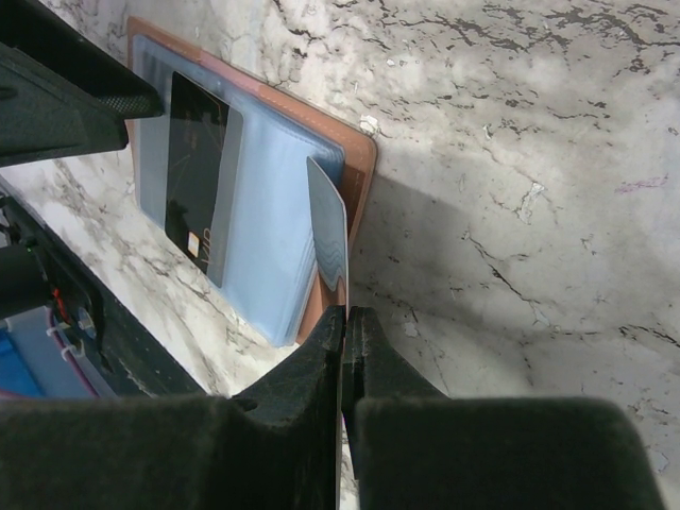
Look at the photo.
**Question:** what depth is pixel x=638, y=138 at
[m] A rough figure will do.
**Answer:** 0.10 meters

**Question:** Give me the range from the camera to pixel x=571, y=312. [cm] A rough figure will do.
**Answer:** 12 centimeters

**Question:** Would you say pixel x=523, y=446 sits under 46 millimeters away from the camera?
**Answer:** yes

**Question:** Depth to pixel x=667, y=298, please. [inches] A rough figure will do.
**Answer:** 4 inches

